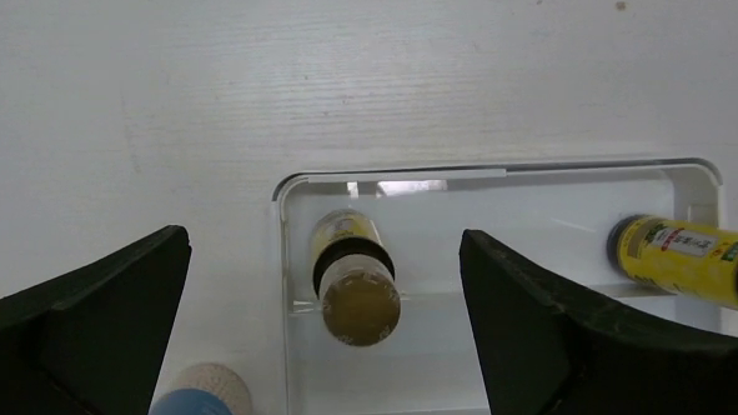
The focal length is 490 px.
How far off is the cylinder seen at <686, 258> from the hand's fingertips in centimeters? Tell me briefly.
Approximately 21.6 centimetres.
